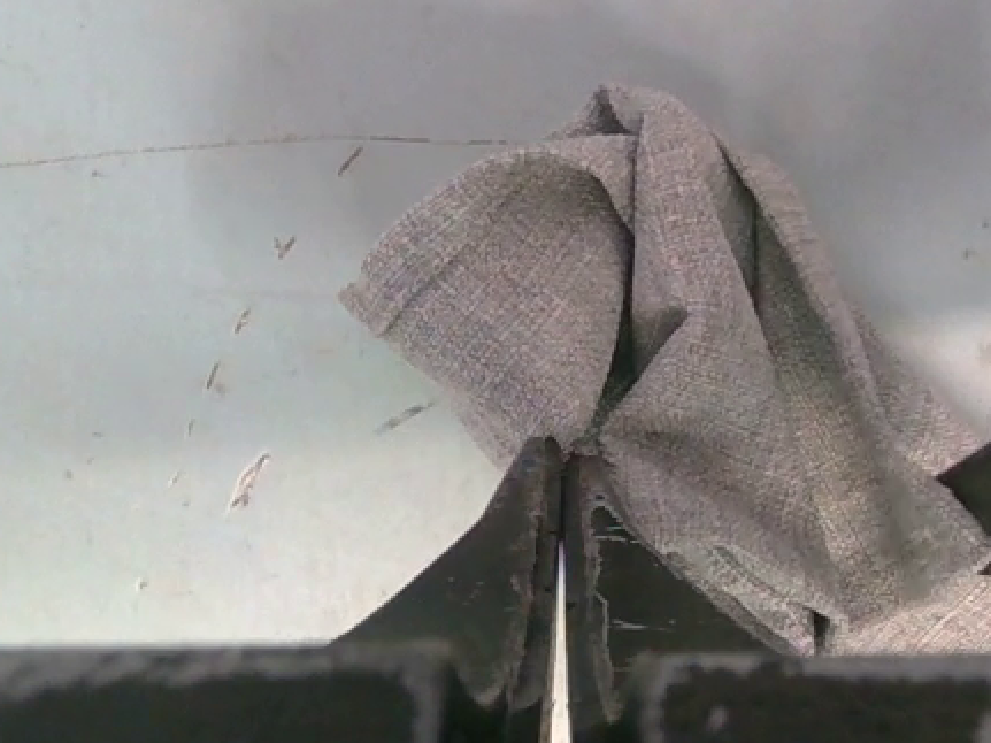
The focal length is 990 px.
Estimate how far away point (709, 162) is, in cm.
16.1
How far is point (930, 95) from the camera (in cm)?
19.6
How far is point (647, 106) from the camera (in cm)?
16.4
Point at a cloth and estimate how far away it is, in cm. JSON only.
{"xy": [603, 288], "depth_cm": 15.1}
